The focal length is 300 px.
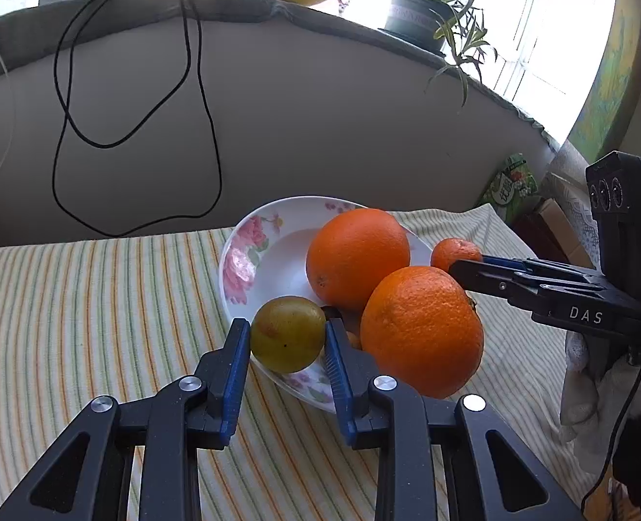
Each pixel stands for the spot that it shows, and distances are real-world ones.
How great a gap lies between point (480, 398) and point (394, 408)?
0.027 m

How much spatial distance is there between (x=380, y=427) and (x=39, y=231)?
510 millimetres

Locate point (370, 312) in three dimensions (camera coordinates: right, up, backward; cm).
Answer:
(2.4, -2.5, -14.2)

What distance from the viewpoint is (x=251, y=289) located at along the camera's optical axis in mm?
179

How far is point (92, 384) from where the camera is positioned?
119 mm

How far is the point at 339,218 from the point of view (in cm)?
18.8

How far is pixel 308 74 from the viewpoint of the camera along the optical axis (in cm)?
35.2

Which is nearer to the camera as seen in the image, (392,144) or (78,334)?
(78,334)

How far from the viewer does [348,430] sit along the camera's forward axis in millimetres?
70

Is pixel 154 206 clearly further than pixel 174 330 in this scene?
Yes

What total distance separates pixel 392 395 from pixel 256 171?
41.9cm

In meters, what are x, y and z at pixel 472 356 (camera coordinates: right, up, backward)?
(0.072, -0.045, -0.122)

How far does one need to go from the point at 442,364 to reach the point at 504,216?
81.8 centimetres

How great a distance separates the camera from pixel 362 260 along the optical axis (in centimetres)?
17.0

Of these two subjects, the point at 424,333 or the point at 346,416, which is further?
the point at 424,333

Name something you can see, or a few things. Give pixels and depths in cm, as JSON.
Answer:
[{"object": "greenish fruit", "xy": [287, 333], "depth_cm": 11.2}]

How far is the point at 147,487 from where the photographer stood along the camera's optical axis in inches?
1.56

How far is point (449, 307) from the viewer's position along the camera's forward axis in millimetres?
125
